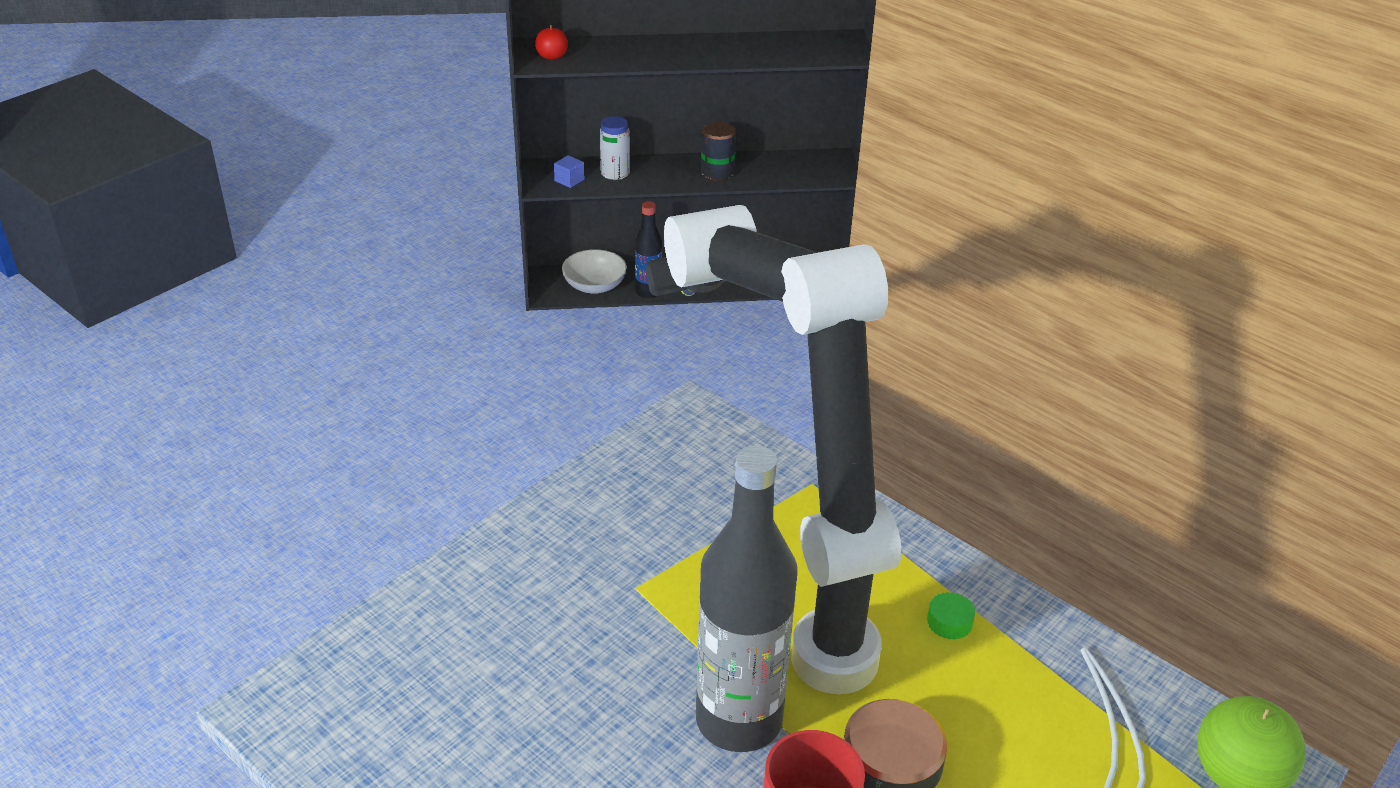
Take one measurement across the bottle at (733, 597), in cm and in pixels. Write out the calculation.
Physical span: about 7.4 cm
Edges: (700, 595), (794, 602)
Span in the image = sqrt((794 - 700)^2 + (602 - 595)^2) = 94 px
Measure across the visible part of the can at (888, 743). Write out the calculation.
Physical span: about 8.0 cm
Edges: (849, 743), (946, 743)
Span in the image = 946 - 849 = 97 px
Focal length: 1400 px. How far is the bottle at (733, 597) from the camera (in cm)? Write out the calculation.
Depth = focal length * physical span / span in the image = 1400 * 7.4 / 94 = 110.2 cm
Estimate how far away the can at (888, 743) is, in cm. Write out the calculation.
Depth = focal length * physical span / span in the image = 1400 * 8.0 / 97 = 115.5 cm
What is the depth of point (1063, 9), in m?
1.388
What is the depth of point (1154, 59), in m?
1.347
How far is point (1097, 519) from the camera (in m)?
1.675
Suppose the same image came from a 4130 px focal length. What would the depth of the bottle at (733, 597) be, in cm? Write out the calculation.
Depth = focal length * physical span / span in the image = 4130 * 7.4 / 94 = 325.1 cm
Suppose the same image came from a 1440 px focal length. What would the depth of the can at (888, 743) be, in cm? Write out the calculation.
Depth = focal length * physical span / span in the image = 1440 * 8.0 / 97 = 118.8 cm
